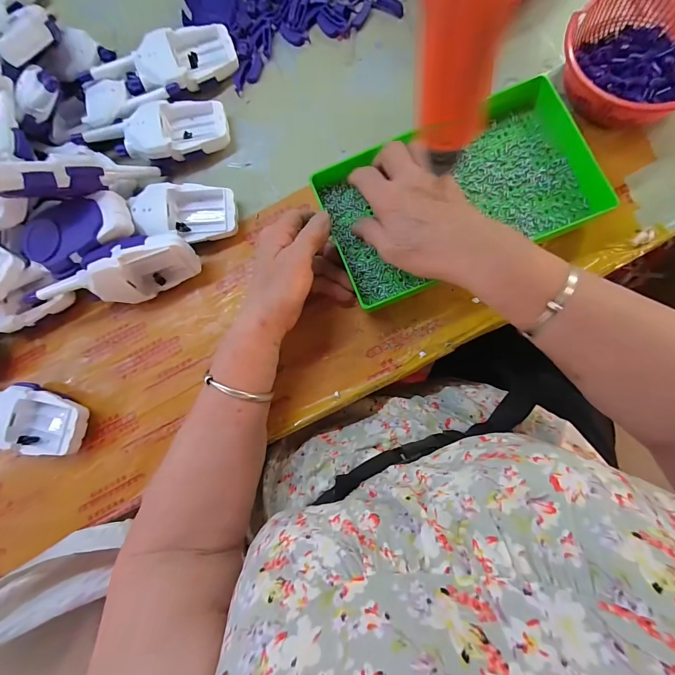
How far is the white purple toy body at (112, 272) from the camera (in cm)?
36.1
